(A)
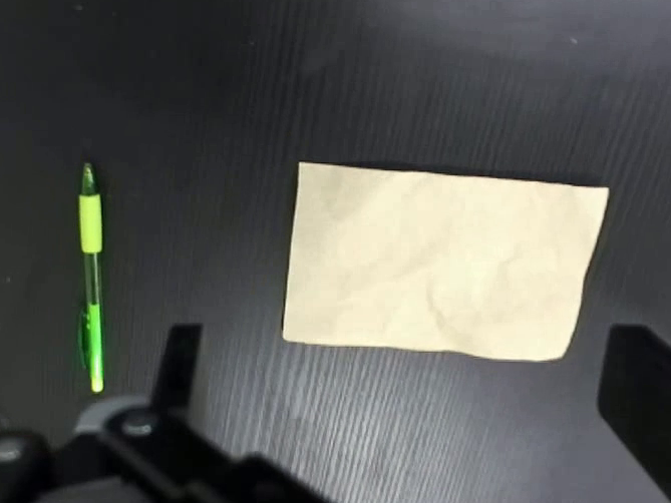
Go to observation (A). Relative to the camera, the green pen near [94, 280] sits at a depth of 0.410 m.
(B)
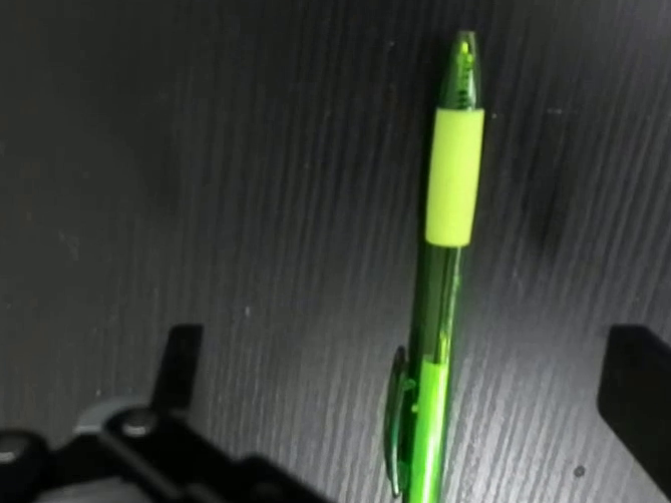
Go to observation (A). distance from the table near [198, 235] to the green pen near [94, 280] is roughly 0.066 m
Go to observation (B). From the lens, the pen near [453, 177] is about 0.182 m away.
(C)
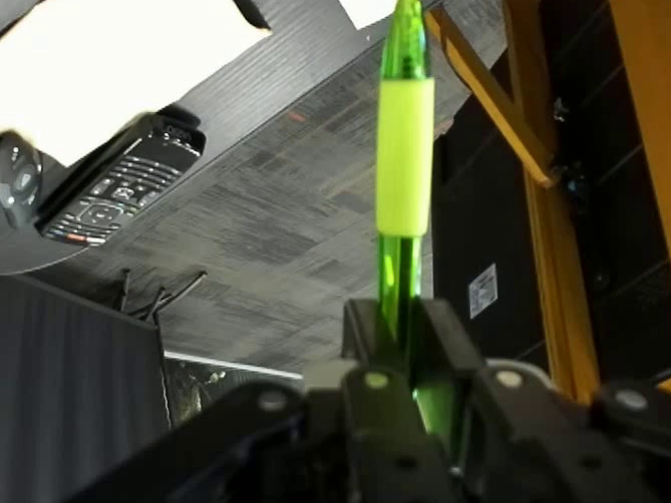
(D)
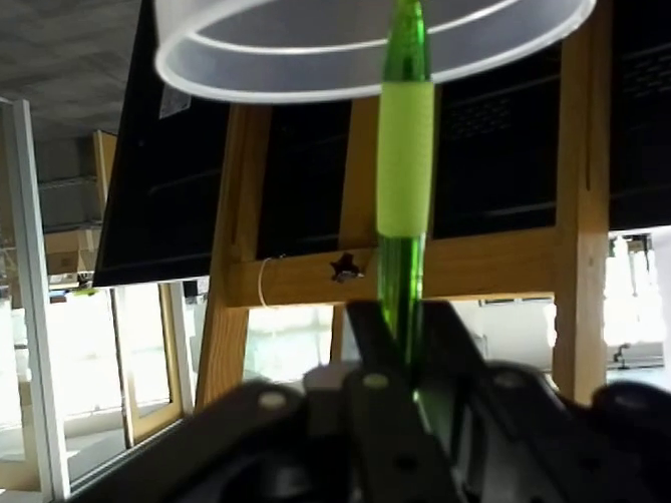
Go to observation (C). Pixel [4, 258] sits 0.563 m from the camera.
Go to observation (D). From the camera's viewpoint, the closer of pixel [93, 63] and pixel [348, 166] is pixel [348, 166].
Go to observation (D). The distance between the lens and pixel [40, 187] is 4.559 m.
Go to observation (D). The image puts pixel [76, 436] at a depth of 4.498 m.
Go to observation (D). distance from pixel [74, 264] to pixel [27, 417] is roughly 0.999 m
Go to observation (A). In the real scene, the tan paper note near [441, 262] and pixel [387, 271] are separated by 0.031 m, point to point.
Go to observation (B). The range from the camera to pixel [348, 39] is 0.182 m.
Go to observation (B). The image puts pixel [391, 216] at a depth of 0.196 m.
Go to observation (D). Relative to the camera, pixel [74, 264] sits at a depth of 4.590 m.
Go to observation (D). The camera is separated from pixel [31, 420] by 4.227 m.
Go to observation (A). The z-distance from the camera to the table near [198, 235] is 0.409 m.
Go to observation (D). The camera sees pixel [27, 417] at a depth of 4.227 m.
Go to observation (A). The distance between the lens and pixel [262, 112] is 0.388 m.
